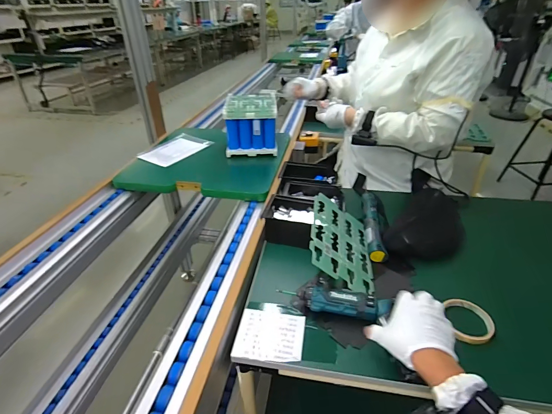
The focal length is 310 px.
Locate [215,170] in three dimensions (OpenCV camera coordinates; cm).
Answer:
(-21.8, -13.2, 112.6)

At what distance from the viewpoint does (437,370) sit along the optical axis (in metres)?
0.400

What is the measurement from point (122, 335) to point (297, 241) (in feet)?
2.316

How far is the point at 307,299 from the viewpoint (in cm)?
59.5

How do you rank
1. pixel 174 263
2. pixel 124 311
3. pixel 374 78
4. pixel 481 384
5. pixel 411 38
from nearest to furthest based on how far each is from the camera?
pixel 481 384 < pixel 411 38 < pixel 374 78 < pixel 124 311 < pixel 174 263

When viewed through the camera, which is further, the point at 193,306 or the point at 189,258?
the point at 189,258

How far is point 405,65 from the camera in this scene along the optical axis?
2.783ft

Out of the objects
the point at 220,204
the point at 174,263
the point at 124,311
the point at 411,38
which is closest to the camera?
the point at 411,38

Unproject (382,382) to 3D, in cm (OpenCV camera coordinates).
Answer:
(16.5, 27.2, 48.8)

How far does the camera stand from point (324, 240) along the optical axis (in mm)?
660

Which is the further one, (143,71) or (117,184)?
(143,71)

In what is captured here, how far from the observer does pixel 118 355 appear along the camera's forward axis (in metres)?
1.006

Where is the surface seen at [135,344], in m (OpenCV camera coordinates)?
(-0.475, 0.465, 1.062)

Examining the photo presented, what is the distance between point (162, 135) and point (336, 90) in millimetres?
721

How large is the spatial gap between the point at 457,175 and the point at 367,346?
1323 mm

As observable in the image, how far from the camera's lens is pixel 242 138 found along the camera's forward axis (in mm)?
1090

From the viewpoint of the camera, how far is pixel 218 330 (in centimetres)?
54.0

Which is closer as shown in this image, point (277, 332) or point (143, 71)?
point (277, 332)

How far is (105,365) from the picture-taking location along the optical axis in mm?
954

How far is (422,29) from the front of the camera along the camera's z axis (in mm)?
835

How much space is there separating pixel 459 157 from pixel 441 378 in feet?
4.520

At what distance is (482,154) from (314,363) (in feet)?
4.333

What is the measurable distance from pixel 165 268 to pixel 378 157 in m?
0.925
